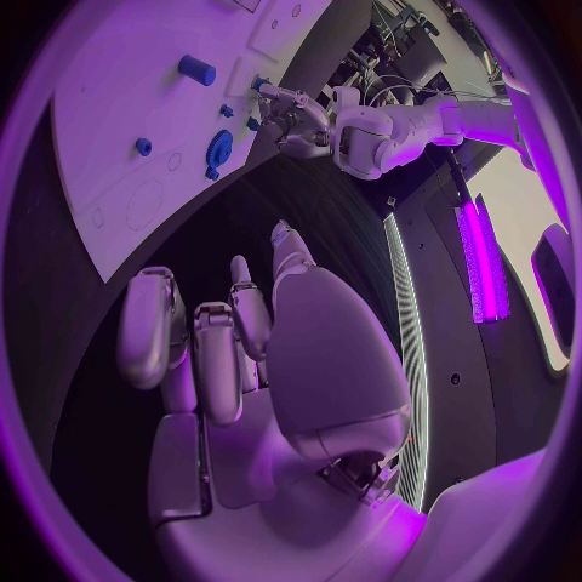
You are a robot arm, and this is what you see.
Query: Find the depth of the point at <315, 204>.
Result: Roughly 48.9 inches.
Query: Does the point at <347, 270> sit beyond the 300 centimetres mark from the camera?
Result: Nope
